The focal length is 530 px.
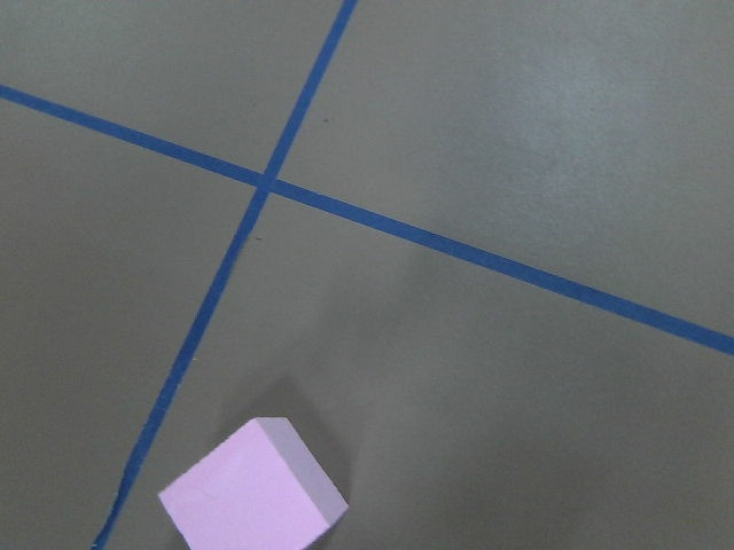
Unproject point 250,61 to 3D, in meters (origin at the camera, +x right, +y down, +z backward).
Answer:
(-0.085, -0.155, -0.387)

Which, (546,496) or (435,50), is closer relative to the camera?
(546,496)

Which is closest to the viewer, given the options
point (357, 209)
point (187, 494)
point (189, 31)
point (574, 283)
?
point (187, 494)

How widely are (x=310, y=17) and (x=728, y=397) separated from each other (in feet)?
1.207

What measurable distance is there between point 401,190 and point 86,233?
22.1 centimetres

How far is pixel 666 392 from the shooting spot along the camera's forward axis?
29.9 cm

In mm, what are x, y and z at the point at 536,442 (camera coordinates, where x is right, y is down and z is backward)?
(96, 97, -301)

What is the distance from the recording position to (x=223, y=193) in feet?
1.193

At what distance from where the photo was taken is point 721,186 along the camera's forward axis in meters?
0.324

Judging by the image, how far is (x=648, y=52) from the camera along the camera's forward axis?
0.351 m

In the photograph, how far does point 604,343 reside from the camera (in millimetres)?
310

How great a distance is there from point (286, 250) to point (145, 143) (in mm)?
137

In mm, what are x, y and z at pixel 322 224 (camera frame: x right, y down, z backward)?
(-29, -32, -349)

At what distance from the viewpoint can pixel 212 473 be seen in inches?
10.22

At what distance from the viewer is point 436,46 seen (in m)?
0.371

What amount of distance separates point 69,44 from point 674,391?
1.603 ft

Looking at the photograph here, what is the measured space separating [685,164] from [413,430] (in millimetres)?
236

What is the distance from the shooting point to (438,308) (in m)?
0.326

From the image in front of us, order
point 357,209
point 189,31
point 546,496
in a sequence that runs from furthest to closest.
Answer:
point 189,31 → point 357,209 → point 546,496

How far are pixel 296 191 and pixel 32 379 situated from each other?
0.213 metres

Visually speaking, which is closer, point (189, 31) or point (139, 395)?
point (139, 395)

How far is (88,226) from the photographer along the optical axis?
1.214 feet

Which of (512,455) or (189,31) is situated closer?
(512,455)
